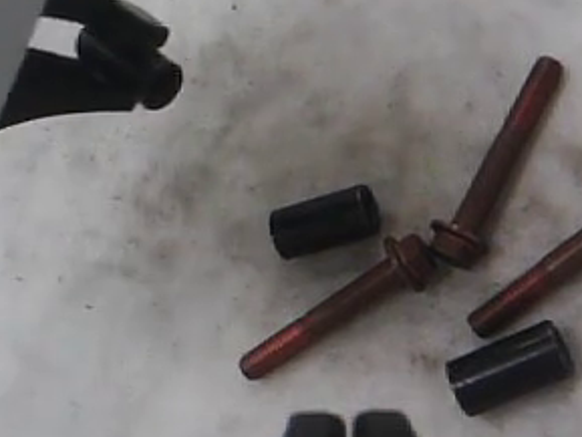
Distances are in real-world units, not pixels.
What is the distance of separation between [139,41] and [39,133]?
11.5cm

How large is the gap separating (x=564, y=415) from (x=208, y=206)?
149 millimetres

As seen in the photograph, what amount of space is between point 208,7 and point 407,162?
112 millimetres

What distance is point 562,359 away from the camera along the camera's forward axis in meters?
0.282

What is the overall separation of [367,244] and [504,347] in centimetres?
6.4

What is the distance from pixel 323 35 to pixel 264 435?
14.6 cm

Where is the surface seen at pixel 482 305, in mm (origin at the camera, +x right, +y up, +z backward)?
(60, -27, -305)

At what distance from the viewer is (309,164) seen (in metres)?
0.352

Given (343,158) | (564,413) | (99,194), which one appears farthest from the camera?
(99,194)

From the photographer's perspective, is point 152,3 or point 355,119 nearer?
point 355,119

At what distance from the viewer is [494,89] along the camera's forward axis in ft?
1.081

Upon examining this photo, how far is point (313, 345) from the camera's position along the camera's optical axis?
1.087 feet

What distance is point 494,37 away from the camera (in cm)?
33.5

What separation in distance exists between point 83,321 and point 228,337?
62mm

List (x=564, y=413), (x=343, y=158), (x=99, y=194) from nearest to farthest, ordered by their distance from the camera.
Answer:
(x=564, y=413) < (x=343, y=158) < (x=99, y=194)

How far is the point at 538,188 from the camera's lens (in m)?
0.313

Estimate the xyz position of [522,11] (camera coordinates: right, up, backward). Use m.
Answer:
(0.079, 0.071, -0.333)

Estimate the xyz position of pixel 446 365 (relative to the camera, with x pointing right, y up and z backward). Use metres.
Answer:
(0.047, -0.045, -0.297)

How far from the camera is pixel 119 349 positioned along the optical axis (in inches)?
14.34

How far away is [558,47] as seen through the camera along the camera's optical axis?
0.324 meters

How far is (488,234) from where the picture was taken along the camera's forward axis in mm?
316

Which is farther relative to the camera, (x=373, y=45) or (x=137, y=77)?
(x=373, y=45)

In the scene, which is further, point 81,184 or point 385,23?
point 81,184
